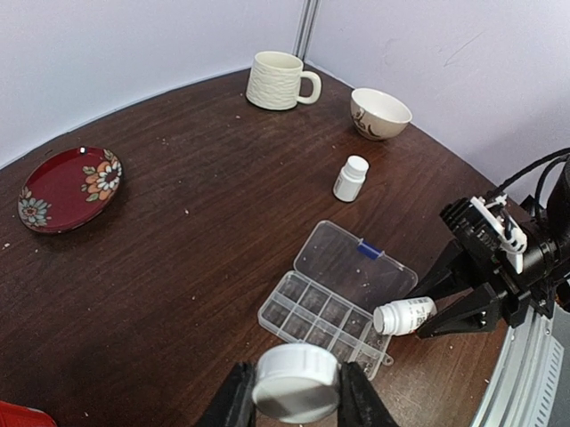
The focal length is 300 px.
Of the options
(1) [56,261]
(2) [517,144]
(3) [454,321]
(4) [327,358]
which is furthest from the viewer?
(2) [517,144]

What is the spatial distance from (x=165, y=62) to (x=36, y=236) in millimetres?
403

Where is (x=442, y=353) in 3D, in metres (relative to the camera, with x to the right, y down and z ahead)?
(0.169, 0.149, 0.290)

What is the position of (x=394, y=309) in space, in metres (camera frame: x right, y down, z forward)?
(0.090, 0.077, 0.248)

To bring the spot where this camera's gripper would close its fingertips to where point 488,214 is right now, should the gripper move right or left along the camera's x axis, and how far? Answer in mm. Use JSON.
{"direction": "right", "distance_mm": 136}

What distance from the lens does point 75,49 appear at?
341 millimetres

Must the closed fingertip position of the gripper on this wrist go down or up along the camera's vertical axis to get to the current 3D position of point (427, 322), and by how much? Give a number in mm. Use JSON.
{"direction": "down", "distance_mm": 36}

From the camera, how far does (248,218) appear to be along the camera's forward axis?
36.0 cm

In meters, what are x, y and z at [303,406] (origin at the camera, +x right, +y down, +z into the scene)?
(0.003, 0.058, 0.083)

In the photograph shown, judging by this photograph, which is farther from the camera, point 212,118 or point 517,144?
point 517,144

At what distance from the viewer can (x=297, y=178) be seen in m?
0.420

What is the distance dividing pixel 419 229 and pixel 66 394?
1.539ft

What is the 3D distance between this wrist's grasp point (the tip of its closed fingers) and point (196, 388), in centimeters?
18.7

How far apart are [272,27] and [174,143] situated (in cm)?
43.9

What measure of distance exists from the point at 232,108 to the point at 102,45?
268mm

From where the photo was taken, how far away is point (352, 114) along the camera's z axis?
0.503 meters

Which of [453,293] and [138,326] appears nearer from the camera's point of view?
[138,326]

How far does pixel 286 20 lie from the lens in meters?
0.651

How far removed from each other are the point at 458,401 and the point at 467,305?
5.34 inches

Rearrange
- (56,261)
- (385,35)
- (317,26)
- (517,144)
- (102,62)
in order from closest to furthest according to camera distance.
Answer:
(56,261) < (102,62) < (517,144) < (385,35) < (317,26)

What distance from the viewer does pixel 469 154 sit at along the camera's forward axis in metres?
0.606

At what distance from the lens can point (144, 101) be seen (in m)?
0.484

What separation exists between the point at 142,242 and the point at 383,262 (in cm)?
28.7

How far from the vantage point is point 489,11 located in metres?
0.410

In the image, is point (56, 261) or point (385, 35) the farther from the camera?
point (385, 35)

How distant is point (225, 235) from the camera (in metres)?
0.338

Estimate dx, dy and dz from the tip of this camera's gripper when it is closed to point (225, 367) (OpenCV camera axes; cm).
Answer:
(-6.2, 8.0, 15.4)
